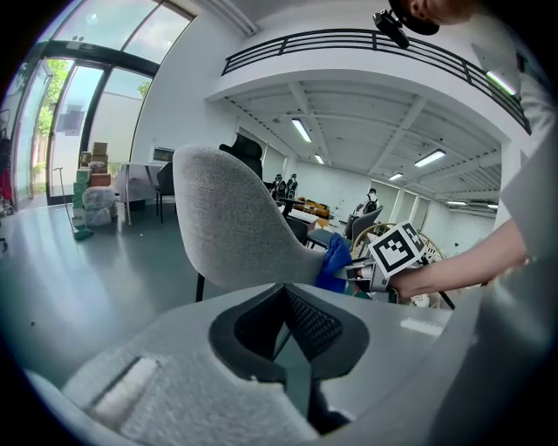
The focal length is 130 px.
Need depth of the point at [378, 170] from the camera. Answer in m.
4.02
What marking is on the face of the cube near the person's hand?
a black and white square fiducial marker
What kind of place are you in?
a large indoor workspace
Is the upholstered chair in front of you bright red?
No, the upholstered chair in front of you is light grey.
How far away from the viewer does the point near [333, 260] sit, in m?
0.26
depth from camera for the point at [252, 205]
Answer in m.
0.17
